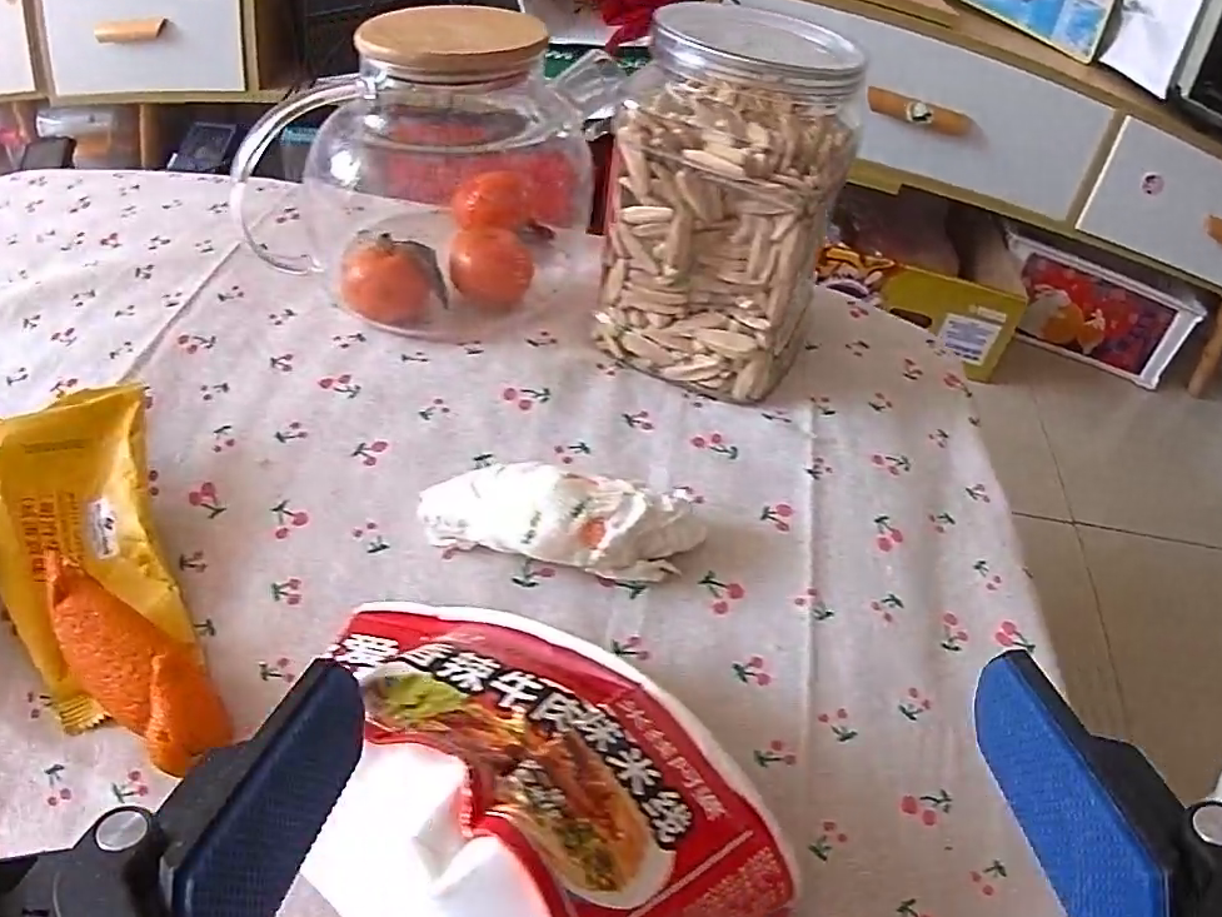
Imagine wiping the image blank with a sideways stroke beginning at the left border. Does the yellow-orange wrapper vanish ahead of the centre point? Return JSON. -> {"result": "yes"}
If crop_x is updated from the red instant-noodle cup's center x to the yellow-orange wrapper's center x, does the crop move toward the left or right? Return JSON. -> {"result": "left"}
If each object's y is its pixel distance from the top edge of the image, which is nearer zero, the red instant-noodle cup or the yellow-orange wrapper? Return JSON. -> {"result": "the yellow-orange wrapper"}
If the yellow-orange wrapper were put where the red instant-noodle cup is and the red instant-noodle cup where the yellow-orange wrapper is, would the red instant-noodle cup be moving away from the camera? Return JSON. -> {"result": "yes"}
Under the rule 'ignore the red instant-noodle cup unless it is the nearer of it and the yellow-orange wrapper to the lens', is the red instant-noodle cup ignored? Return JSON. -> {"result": "no"}
